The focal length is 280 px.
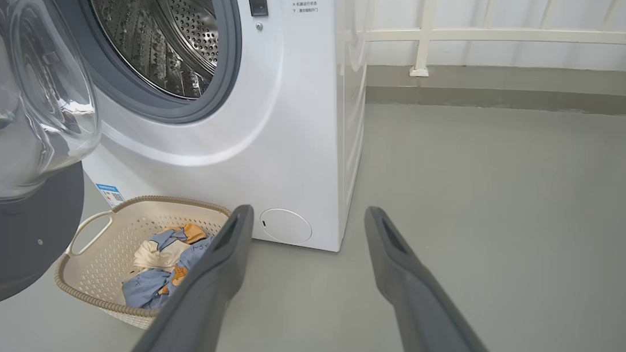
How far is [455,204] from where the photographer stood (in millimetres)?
689

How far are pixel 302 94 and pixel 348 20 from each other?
0.13m

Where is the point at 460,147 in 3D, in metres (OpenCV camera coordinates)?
(0.435, -0.085, 0.848)

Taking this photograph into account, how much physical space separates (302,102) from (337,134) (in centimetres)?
7.1

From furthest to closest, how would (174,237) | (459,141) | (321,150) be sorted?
1. (459,141)
2. (174,237)
3. (321,150)

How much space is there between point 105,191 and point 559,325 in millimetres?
937

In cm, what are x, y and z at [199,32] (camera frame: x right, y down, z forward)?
(-27.3, -34.6, 65.3)

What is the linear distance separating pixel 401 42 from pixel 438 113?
336mm

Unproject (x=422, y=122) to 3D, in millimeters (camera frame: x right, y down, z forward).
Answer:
(369, -181, 968)

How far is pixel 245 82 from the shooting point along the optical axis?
1.302ft

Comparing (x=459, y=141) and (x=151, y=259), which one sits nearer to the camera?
(x=151, y=259)

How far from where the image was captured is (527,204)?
66.9 cm

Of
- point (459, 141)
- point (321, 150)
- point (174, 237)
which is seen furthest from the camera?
point (459, 141)

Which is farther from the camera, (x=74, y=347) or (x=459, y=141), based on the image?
(x=459, y=141)

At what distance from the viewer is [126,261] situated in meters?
0.56

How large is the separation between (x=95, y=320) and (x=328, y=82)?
24.51 inches

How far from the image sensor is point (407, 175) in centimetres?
78.0

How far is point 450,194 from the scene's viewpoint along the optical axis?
713mm

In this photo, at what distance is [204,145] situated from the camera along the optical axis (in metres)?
0.49

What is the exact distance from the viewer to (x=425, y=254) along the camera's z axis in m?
0.59

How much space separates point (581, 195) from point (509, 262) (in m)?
0.30

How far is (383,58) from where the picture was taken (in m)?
1.16

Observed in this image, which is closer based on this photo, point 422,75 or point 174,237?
point 174,237
